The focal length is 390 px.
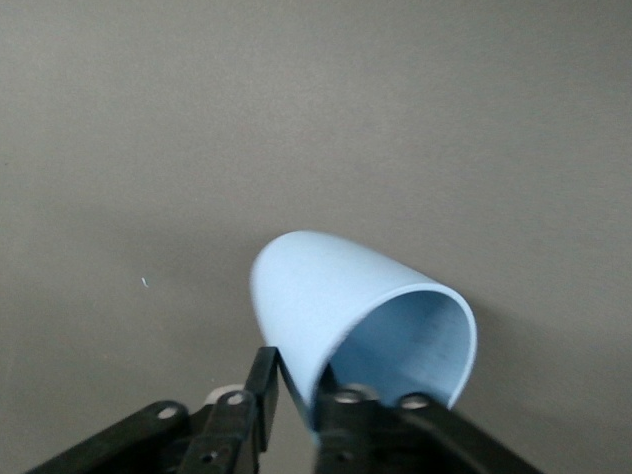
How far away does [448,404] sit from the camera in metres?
0.15

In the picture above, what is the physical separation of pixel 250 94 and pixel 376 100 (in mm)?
89

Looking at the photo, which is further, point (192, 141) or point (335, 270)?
point (192, 141)

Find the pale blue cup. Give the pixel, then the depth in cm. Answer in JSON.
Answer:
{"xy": [342, 307], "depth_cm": 13.8}

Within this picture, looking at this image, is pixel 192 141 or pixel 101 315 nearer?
pixel 192 141

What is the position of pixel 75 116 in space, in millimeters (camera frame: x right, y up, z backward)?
(-203, 102, -328)

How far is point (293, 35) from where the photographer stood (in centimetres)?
25.6

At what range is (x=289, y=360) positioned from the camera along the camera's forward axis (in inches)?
5.78

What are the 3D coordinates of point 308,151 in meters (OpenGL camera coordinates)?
(-0.005, 0.056, -0.253)

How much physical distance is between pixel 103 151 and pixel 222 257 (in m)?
0.14

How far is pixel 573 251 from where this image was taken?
0.657 feet

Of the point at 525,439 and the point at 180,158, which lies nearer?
the point at 525,439

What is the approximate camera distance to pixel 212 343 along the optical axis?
0.28 m

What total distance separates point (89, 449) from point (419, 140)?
0.21 metres

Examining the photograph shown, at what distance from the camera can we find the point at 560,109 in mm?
201

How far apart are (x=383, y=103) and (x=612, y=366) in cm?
18.9

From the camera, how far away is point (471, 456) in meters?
0.09

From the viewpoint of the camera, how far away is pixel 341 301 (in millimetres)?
142
